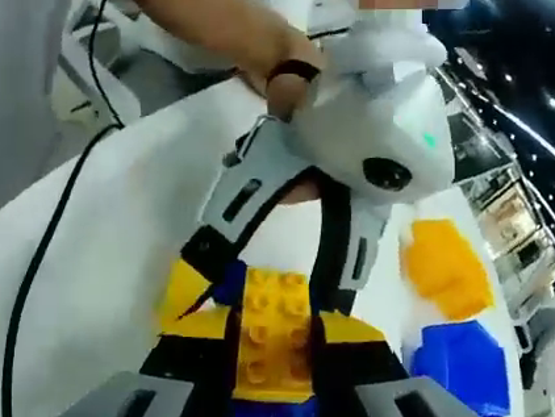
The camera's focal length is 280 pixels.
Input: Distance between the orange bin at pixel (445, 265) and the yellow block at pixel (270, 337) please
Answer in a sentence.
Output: As the crow flies, the orange bin at pixel (445, 265) to the yellow block at pixel (270, 337) is 31.3 cm.
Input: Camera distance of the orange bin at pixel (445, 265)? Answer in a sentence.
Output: From the lens, the orange bin at pixel (445, 265) is about 31.9 cm away.
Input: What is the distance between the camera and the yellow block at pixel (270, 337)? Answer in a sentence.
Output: From the lens, the yellow block at pixel (270, 337) is about 10.5 cm away.
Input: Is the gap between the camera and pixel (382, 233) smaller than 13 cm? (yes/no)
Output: No
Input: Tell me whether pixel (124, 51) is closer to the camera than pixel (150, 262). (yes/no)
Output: No
